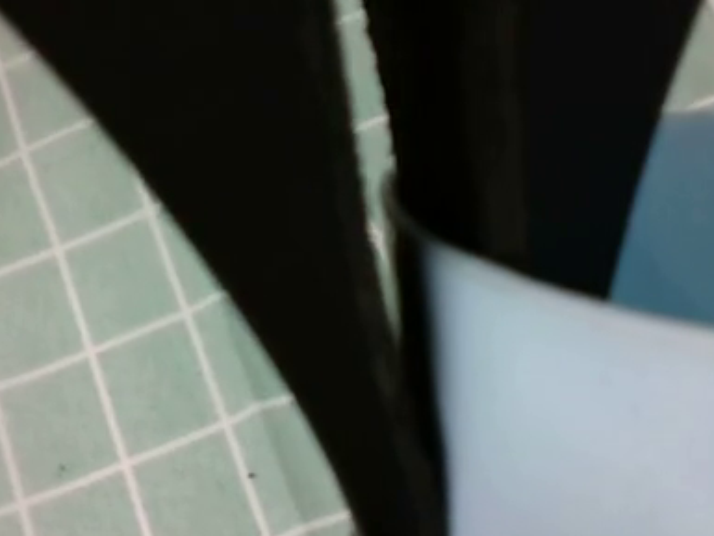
**Question:** I'd like the distance from the camera to the spot at pixel <182, 457>. Say it as you would aloud.
**Answer:** Four hundred five millimetres

**Question:** Is it more than 200 millimetres from the camera to the spot at pixel <199, 509>?
**Answer:** Yes

**Question:** Give me the range from the camera to the tabletop at <71, 392>. Say it as you would aloud.
**Answer:** Four hundred nineteen millimetres

**Question:** How far away does the spot at pixel <167, 379> sit from the point where this was shot? Say it as you would aloud.
**Answer:** Four hundred nineteen millimetres

